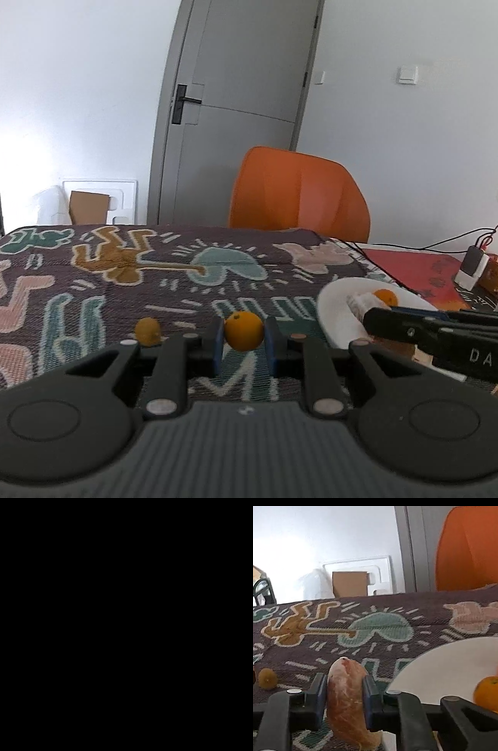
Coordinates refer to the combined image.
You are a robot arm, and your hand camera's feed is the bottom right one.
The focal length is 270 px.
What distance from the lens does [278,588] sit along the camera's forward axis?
1952mm

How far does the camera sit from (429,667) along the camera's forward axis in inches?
10.59

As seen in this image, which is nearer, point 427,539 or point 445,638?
point 445,638

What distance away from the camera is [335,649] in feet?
1.267

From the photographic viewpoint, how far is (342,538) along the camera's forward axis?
169.1 cm

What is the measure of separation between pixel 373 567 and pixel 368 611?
129.2 cm

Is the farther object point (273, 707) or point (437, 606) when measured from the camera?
point (437, 606)

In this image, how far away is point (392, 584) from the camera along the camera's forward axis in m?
1.755

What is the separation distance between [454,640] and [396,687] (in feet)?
0.488

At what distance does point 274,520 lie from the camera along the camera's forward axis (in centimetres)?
169.9

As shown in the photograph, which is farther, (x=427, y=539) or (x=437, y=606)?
(x=427, y=539)

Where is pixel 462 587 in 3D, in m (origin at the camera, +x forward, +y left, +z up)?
(0.682, -0.233, 0.107)

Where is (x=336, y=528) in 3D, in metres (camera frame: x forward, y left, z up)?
(1.664, 0.251, 0.660)

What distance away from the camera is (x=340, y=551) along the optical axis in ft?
5.692

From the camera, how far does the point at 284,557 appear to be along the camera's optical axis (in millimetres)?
1825

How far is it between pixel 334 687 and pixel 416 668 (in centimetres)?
15.7

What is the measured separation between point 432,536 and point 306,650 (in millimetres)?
1413
